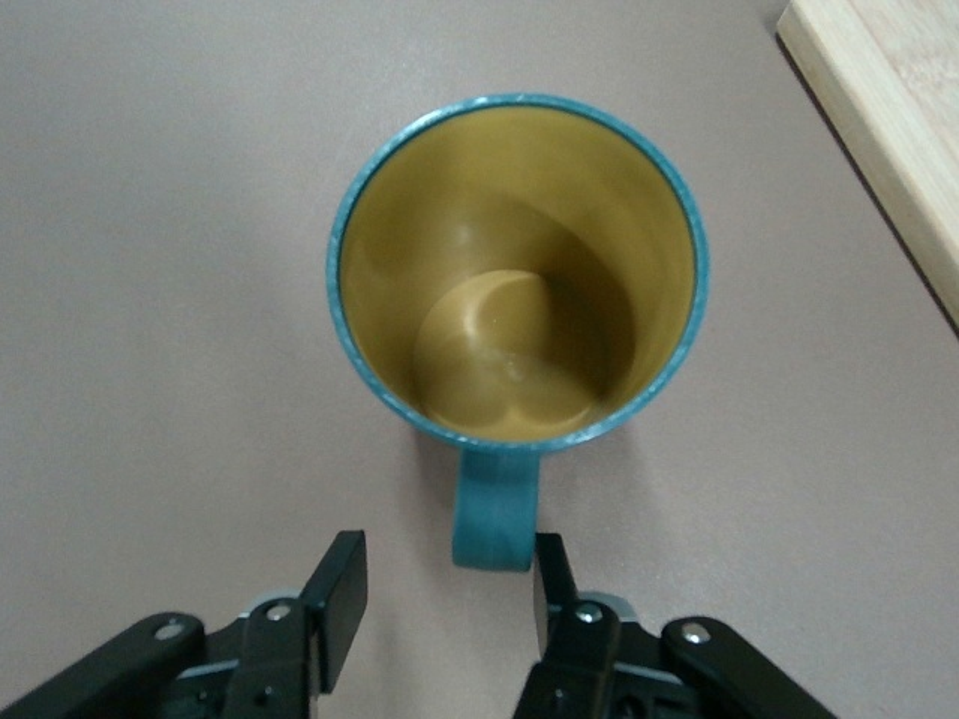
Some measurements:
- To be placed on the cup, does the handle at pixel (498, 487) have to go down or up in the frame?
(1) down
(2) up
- 2
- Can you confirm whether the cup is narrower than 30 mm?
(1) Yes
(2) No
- 2
